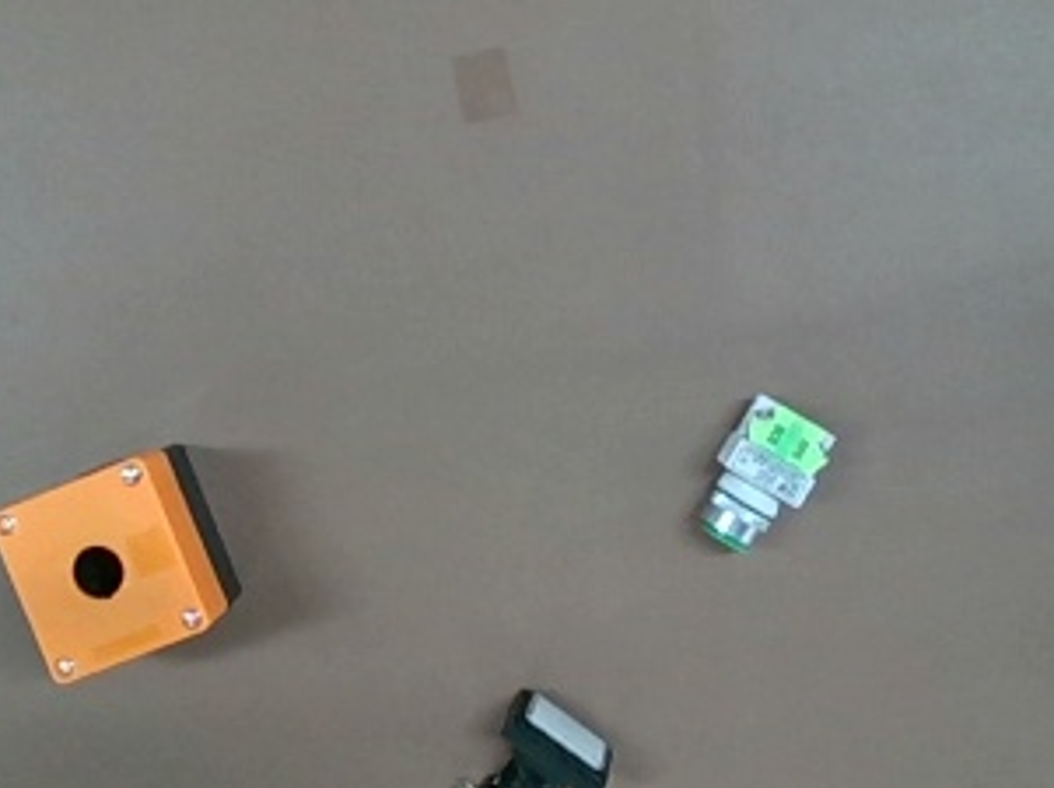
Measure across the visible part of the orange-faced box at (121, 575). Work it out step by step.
Actual size ~ 7.6 cm
Edges: (82, 476), (151, 648)
Apparent size = sqrt((151 - 82)**2 + (648 - 476)**2) = 185 px
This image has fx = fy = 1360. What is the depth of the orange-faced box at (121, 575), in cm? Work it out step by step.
Depth = focal length * actual size / apparent size = 1360 * 7.6 / 185 = 55.9 cm
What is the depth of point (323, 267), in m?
0.602
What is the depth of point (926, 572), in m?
0.601
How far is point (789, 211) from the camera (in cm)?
59.1
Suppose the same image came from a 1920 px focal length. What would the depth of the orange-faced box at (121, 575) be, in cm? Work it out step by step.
Depth = focal length * actual size / apparent size = 1920 * 7.6 / 185 = 78.9 cm
